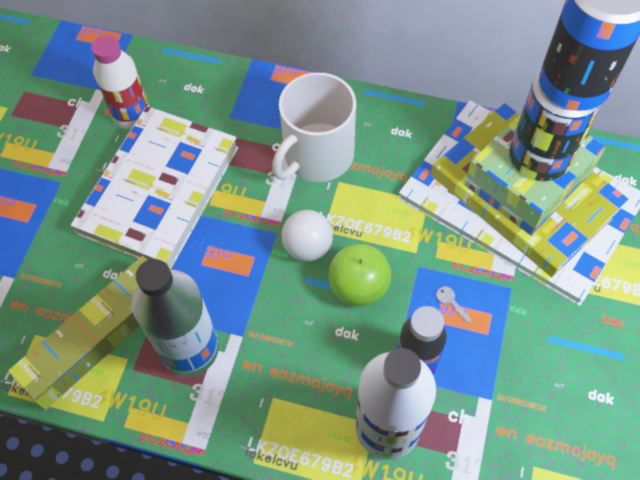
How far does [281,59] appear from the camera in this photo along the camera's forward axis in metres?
1.45

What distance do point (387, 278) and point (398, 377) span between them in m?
0.22

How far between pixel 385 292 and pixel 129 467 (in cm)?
97.1

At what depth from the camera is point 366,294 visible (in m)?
0.82

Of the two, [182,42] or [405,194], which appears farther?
[182,42]

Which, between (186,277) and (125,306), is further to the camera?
(125,306)

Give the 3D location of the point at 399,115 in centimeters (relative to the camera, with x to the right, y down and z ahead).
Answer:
(9.9, -15.5, 97.5)

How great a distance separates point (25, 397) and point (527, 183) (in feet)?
1.88

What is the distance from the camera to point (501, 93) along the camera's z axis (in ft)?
4.49

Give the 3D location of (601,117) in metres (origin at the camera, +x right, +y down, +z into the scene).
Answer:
(0.486, -0.212, 1.353)

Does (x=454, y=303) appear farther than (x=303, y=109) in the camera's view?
No

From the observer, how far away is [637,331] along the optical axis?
0.84 meters

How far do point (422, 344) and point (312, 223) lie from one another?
0.19 metres

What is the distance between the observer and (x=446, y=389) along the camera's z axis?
0.82 m

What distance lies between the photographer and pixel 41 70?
3.340ft

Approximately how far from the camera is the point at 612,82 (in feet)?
2.24

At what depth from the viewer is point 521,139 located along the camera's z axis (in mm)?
786
